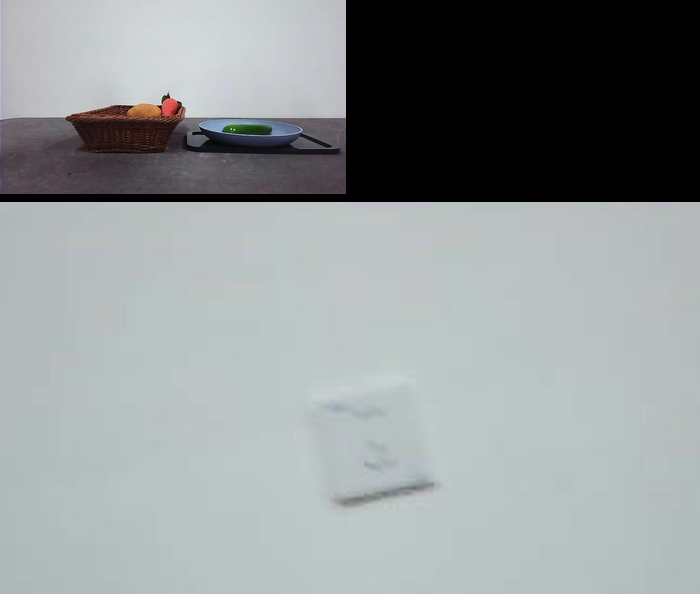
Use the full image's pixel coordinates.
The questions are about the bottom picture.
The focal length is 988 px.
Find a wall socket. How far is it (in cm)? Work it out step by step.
Position in the image: (373, 442)
Endpoints: (357, 385), (382, 498)
Span in pixels = √((382 − 357)² + (498 − 385)²) = 116 px
Real span ≈ 9.5 cm
Distance = focal length × real span / span in pixels = 988 × 9.5 / 116 = 80.9 cm
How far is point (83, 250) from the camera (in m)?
0.804
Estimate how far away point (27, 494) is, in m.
0.796
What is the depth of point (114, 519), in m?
0.801
